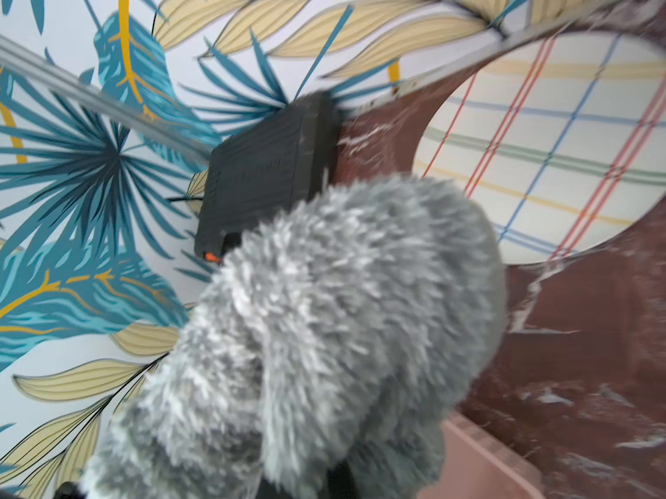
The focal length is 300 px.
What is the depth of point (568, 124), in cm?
32.8
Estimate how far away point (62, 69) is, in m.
0.592
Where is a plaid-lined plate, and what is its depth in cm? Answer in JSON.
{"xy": [562, 136], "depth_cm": 33.0}
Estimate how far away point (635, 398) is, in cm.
26.1
